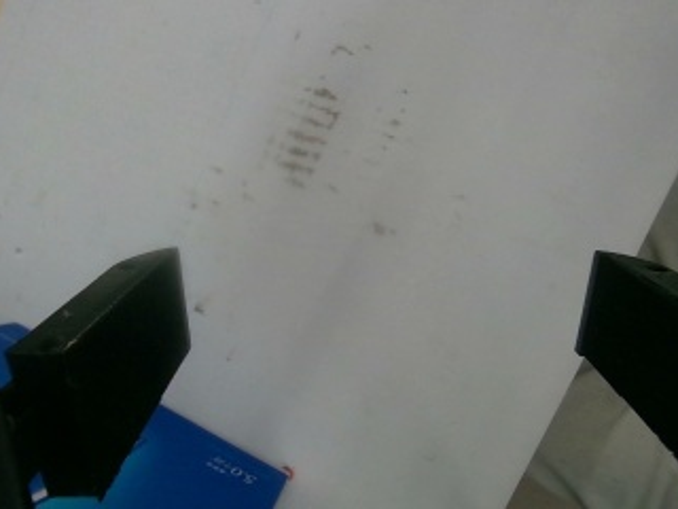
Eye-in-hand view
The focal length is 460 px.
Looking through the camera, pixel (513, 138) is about 31.4 centimeters away.
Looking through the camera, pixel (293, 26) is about 33.1 centimeters away.
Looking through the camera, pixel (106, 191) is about 34.8 centimeters away.
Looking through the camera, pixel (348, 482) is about 32.8 centimeters away.
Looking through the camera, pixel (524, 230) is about 31.4 centimeters away.
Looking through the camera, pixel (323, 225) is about 32.8 centimeters away.
